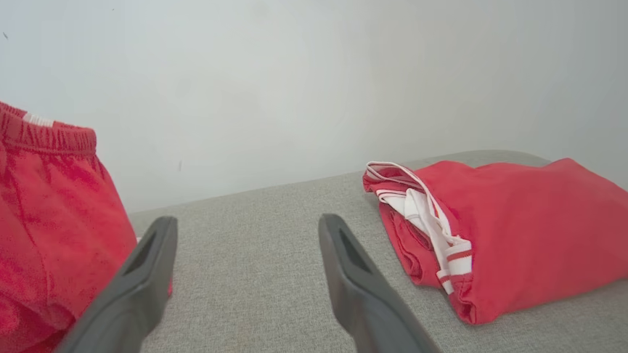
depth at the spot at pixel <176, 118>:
0.546 meters
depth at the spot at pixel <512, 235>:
0.253 meters
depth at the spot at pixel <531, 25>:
0.585 meters
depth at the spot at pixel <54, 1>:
0.465 meters
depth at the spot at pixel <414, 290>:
0.251 meters
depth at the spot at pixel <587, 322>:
0.222 meters
